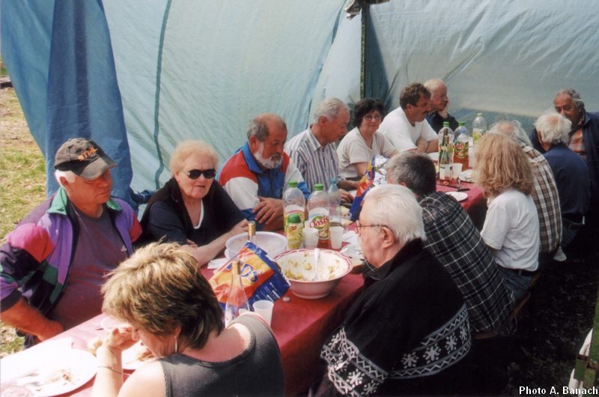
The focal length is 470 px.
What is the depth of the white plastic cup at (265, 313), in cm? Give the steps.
Endpoints: (270, 301), (270, 326)
Real size ≈ 10.9 cm
Size in the image = 326 - 301 = 25 px
Distance = focal length × real size / size in the image = 470 × 10.9 / 25 = 204.9 cm
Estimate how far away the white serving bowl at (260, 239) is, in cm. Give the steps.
Endpoints: (225, 245), (287, 244)
Real size ≈ 37.3 cm
Size in the image = √((287 - 225)² + (245 - 244)²) = 62 px
Distance = focal length × real size / size in the image = 470 × 37.3 / 62 = 282.8 cm
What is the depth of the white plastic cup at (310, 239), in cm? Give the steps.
Endpoints: (310, 227), (310, 248)
Real size ≈ 12.7 cm
Size in the image = 248 - 227 = 21 px
Distance = focal length × real size / size in the image = 470 × 12.7 / 21 = 284.2 cm
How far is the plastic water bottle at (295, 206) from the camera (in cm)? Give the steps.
Endpoints: (294, 180), (286, 234)
Real size ≈ 38.5 cm
Size in the image = √((294 - 286)² + (234 - 180)²) = 55 px
Distance = focal length × real size / size in the image = 470 × 38.5 / 55 = 329.0 cm
